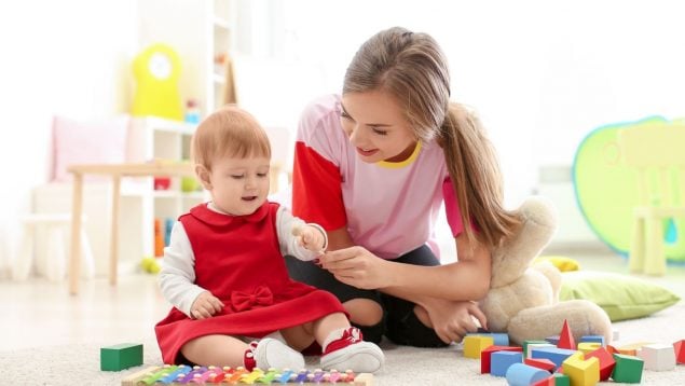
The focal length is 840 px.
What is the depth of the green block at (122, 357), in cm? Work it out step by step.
Edges: (99, 358), (143, 356)
Actual span: about 6.9 cm
Apparent span = sqrt((143 - 99)^2 + (358 - 356)^2) = 44 px
Depth = focal length * actual span / apparent span = 840 * 6.9 / 44 = 131.7 cm
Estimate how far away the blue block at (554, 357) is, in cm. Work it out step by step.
Edges: (530, 349), (570, 356)
Actual span: about 5.6 cm
Apparent span = sqrt((570 - 530)^2 + (356 - 349)^2) = 41 px
Depth = focal length * actual span / apparent span = 840 * 5.6 / 41 = 114.7 cm
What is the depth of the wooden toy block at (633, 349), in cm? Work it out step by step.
Edges: (616, 350), (652, 344)
Actual span: about 5.6 cm
Apparent span = sqrt((652 - 616)^2 + (350 - 344)^2) = 36 px
Depth = focal length * actual span / apparent span = 840 * 5.6 / 36 = 130.7 cm
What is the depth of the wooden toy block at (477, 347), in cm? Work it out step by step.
Edges: (462, 344), (493, 344)
Actual span: about 5.2 cm
Apparent span = 493 - 462 = 31 px
Depth = focal length * actual span / apparent span = 840 * 5.2 / 31 = 140.9 cm
